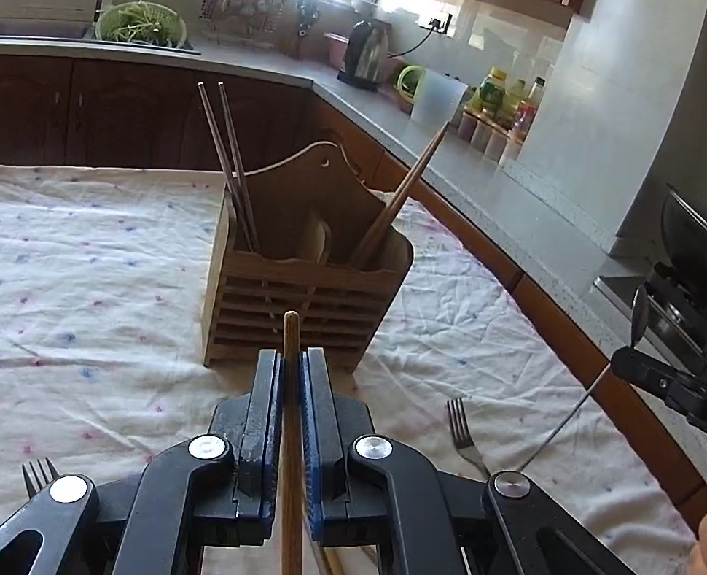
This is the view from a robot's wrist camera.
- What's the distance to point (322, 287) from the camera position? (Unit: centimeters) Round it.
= 34
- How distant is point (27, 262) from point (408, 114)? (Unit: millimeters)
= 1132
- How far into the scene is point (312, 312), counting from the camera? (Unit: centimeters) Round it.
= 35
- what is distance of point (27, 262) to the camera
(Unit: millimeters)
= 356
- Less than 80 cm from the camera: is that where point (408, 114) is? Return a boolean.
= False
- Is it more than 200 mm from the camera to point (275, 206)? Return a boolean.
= True
